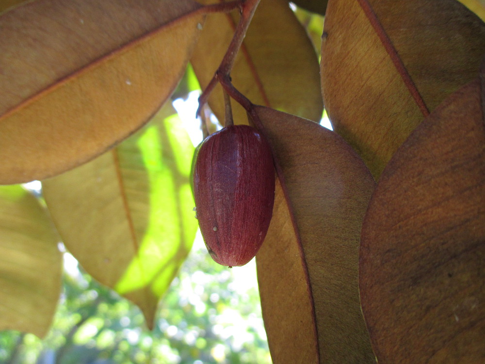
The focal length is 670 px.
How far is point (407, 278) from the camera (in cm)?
12.2
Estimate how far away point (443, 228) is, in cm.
12.2
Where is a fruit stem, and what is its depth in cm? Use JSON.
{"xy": [228, 110], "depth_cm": 16.2}
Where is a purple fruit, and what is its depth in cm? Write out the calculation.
Location: (234, 193)
Endpoints: (232, 266), (236, 125)
Span in the image = sqrt((236 - 232)**2 + (266 - 125)**2) = 141 px
Physical span ~ 3.1 cm
Depth = focal length * physical span / span in the image = 670 * 3.1 / 141 = 14.7 cm
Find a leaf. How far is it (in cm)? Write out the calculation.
Location: (131, 211)
Endpoints: (116, 289), (164, 108)
Span in the image = sqrt((164 - 116)**2 + (289 - 108)**2) = 187 px
Physical span ~ 5.9 cm
Depth = focal length * physical span / span in the image = 670 * 5.9 / 187 = 21.1 cm
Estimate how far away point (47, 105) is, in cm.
15.6
